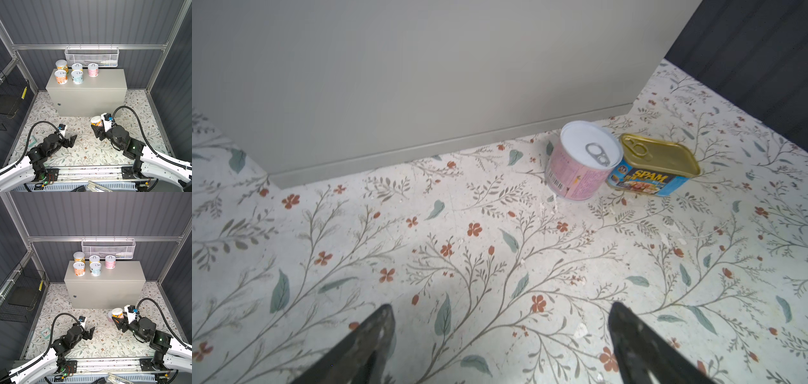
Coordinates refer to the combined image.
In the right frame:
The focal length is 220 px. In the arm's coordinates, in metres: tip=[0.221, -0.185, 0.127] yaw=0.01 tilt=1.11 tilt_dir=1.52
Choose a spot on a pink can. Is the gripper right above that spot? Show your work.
Pink can: pixel (582, 167)
Going straight down, the gripper lands at: (482, 341)
Error right in the image ≈ 0.099 m
Error up in the image ≈ 0.146 m
Image right, in the arm's axes = (cos(yaw), sin(yaw)) = (cos(0.01), sin(0.01)) = (1.000, 0.010)
Image up, in the arm's axes = (-sin(yaw), cos(yaw)) = (-0.010, 1.000)
Move = error right × image right + error up × image up = 0.099 × (1.000, 0.010) + 0.146 × (-0.010, 1.000) = (0.098, 0.147) m
Target = tip + move = (0.221, -0.185) + (0.098, 0.147) = (0.319, -0.038) m
Length of the move = √(0.098² + 0.147²) = 0.177 m
Lined up (within 0.02 m)? 0.177 ≥ 0.02, so no
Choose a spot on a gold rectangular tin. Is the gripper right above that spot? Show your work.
Gold rectangular tin: pixel (655, 167)
Going straight down, the gripper lands at: (482, 341)
Error right in the image ≈ 0.201 m
Error up in the image ≈ 0.164 m
Image right, in the arm's axes = (cos(yaw), sin(yaw)) = (cos(0.01), sin(0.01)) = (1.000, 0.010)
Image up, in the arm's axes = (-sin(yaw), cos(yaw)) = (-0.010, 1.000)
Move = error right × image right + error up × image up = 0.201 × (1.000, 0.010) + 0.164 × (-0.010, 1.000) = (0.199, 0.166) m
Target = tip + move = (0.221, -0.185) + (0.199, 0.166) = (0.420, -0.019) m
Length of the move = √(0.199² + 0.166²) = 0.259 m
Lined up (within 0.02 m)? 0.259 ≥ 0.02, so no
